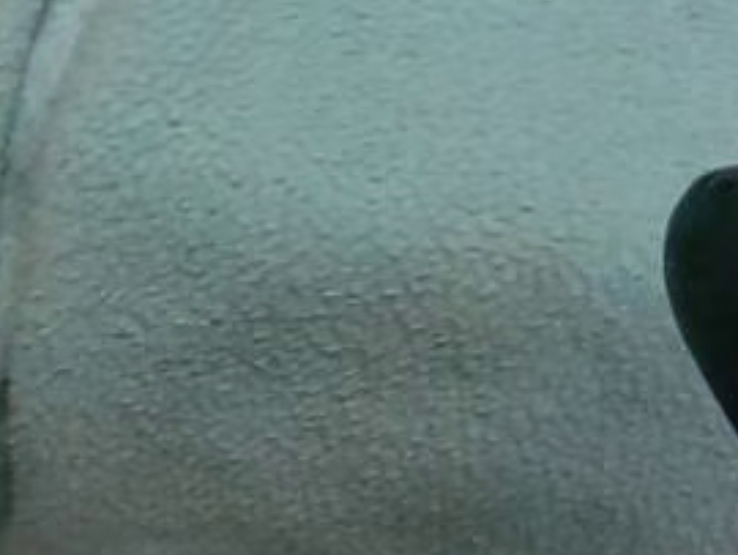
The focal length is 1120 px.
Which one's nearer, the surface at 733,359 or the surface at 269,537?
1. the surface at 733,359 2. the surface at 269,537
1
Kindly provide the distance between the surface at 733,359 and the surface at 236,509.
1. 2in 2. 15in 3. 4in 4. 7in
3
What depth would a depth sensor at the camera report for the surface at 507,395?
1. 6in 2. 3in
1
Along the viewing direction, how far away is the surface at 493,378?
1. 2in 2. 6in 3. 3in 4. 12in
2
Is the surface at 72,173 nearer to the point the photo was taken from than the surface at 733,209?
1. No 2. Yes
1
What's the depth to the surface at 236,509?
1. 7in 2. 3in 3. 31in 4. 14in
1
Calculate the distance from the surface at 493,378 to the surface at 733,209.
3in
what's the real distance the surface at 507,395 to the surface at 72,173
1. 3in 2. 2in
1
